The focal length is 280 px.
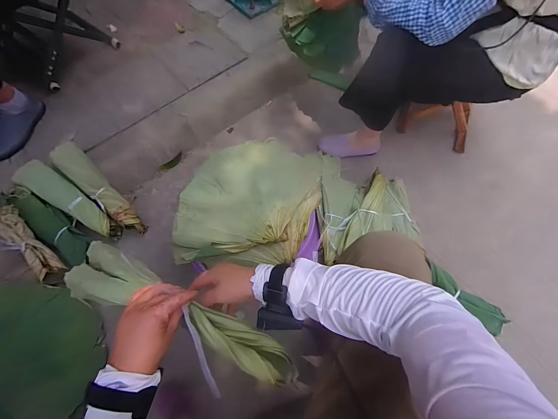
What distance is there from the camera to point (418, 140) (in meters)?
1.06

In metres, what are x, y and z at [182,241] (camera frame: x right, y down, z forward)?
(-0.258, 0.085, 0.741)

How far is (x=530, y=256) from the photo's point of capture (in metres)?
0.99

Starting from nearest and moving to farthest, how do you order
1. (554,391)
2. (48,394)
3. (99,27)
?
1. (48,394)
2. (554,391)
3. (99,27)

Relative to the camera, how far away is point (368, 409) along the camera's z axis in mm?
383

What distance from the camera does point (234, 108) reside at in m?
1.15

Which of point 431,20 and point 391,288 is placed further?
point 431,20

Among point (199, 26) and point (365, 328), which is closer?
point (365, 328)

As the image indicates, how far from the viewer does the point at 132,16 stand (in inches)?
49.48

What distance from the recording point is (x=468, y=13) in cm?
59.6

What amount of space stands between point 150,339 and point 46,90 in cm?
117.5

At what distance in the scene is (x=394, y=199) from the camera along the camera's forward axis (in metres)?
0.96

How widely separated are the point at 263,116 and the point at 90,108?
0.72 meters

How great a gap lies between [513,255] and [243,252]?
3.214 feet

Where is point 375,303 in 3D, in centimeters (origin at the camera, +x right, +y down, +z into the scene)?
(12.0, 11.7, 34.2)

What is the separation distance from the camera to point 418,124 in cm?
106.2

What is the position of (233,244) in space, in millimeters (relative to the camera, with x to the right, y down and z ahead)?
(-122, 93, 733)

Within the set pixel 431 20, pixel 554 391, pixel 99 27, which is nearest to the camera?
pixel 431 20

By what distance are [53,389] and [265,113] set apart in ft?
3.65

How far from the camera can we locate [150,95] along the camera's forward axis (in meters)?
1.02

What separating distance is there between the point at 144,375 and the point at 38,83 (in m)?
1.21

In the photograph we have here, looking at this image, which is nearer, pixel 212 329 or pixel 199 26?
pixel 212 329

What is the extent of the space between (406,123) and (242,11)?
3.040ft
